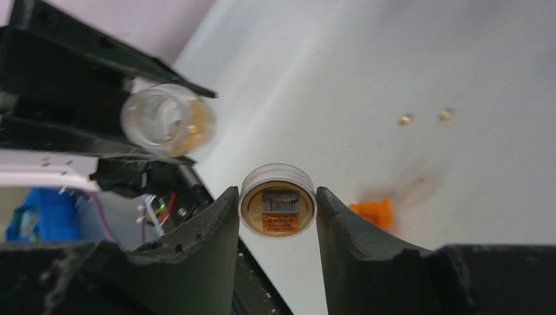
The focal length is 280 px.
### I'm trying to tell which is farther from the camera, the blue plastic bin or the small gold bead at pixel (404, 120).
The blue plastic bin

